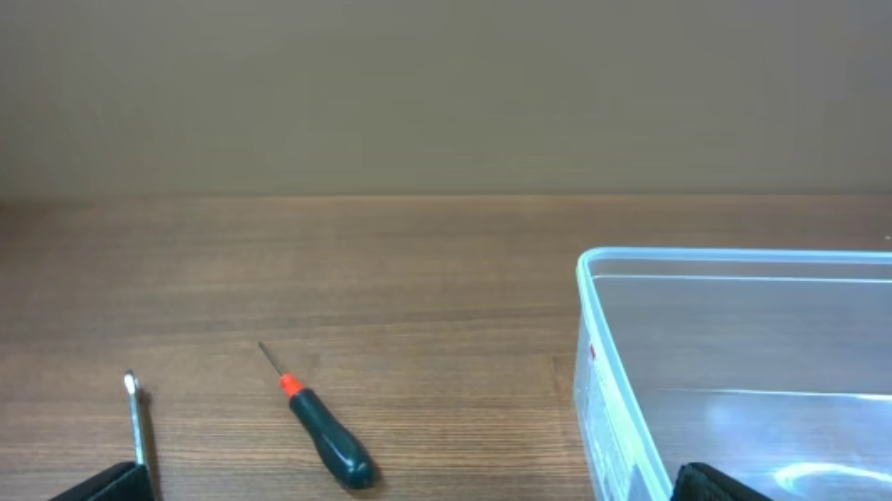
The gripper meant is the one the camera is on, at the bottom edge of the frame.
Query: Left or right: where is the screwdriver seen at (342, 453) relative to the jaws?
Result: Left.
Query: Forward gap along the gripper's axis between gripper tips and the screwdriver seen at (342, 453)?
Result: Approximately 15.7 centimetres.
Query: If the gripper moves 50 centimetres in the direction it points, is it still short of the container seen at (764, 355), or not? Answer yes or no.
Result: No.
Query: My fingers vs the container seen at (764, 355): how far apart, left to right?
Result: Right 21.2 centimetres.
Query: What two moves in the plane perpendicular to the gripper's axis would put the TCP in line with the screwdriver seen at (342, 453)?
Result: Left 4.0 centimetres, down 13.5 centimetres.
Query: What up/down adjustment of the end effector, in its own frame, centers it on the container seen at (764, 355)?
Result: Down 10.6 centimetres.
